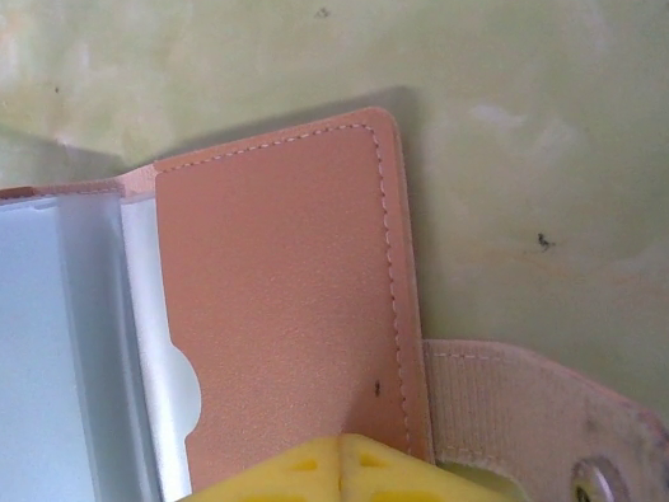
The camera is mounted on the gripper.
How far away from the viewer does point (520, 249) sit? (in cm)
It's roughly 8.0 centimeters from the lens.
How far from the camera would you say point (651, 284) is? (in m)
About 0.071 meters from the camera.
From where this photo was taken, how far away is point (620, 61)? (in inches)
It's 2.8 inches away.
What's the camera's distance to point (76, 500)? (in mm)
114 millimeters from the camera.
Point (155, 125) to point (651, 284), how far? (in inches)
Somewhere around 4.3 inches.
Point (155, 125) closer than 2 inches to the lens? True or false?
False.
